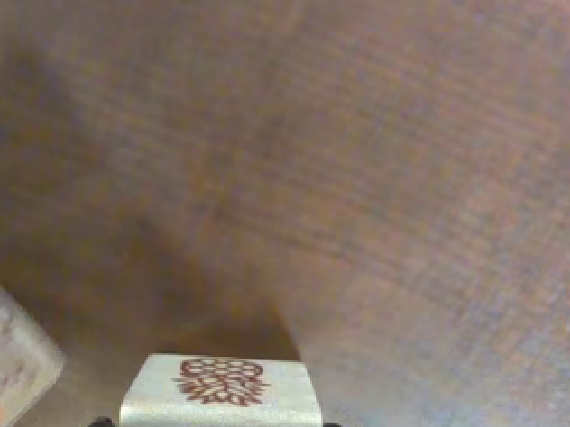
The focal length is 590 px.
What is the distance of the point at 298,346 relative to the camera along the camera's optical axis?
11.3 centimetres

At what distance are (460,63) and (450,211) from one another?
27 mm

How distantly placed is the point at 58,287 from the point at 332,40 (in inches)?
2.77

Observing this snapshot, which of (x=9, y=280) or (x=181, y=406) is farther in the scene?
(x=9, y=280)

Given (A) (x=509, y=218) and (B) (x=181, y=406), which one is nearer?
(B) (x=181, y=406)

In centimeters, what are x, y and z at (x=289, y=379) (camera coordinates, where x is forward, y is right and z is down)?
(10.2, 0.1, 2.9)

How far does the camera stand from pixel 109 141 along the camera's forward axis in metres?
0.110

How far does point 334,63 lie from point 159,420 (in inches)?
2.79

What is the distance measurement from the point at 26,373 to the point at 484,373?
0.278 feet

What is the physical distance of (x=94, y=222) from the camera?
109 millimetres

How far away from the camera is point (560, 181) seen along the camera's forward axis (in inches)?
4.56

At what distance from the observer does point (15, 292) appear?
0.108 metres

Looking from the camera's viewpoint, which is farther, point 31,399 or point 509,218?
point 509,218

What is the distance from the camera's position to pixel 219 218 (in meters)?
0.111

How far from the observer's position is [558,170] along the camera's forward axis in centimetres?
11.6

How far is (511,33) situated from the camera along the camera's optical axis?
0.115 meters

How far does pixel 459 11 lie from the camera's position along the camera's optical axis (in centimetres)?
11.4

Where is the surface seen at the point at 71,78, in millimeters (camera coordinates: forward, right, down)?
(109, -41, -26)

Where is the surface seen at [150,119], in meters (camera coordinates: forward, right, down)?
(0.110, -0.026, -0.018)

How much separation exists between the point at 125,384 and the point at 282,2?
0.079m

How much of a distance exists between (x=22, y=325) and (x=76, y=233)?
0.067 ft
